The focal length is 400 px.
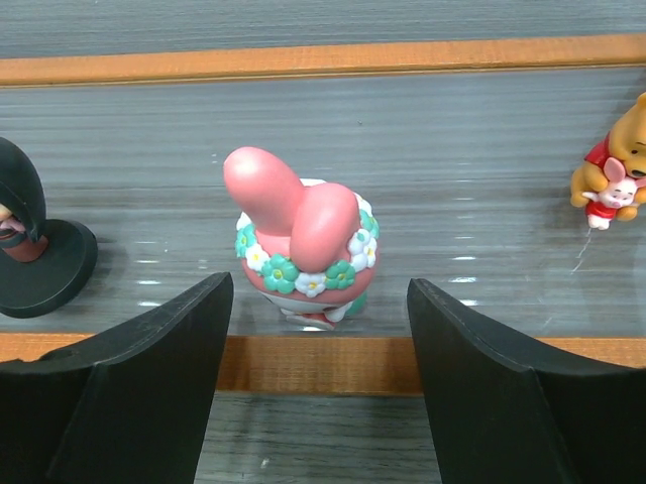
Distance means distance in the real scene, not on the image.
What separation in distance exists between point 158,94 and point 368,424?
213mm

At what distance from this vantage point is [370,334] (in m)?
0.163

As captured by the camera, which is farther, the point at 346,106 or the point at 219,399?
the point at 346,106

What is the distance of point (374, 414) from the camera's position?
0.153 metres

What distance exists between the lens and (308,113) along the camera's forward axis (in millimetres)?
222

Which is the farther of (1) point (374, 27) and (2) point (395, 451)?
(1) point (374, 27)

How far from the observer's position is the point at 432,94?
0.720 feet

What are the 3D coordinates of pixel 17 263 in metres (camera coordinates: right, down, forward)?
(-0.130, 0.009, 0.166)

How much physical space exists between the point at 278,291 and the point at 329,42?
190 mm

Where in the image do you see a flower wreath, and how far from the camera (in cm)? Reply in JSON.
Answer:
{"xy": [280, 273], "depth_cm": 11.0}

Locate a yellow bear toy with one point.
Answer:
(631,141)

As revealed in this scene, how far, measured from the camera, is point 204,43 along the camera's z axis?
25.1cm

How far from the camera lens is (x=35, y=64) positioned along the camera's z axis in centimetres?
24.1

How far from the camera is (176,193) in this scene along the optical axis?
202 millimetres

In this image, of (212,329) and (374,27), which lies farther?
(374,27)

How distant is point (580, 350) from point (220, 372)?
0.128 meters

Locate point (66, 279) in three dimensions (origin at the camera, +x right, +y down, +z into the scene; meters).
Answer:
(-0.106, 0.016, 0.161)

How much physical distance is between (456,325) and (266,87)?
18.7 centimetres

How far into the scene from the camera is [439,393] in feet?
0.360
